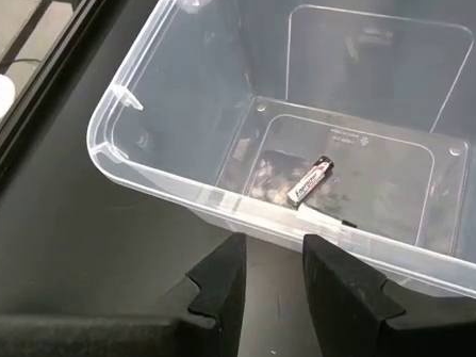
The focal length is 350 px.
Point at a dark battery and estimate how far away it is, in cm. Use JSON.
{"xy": [309, 180], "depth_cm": 32.2}
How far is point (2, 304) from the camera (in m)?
0.330
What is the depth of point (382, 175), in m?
0.324
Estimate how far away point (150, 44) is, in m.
0.230
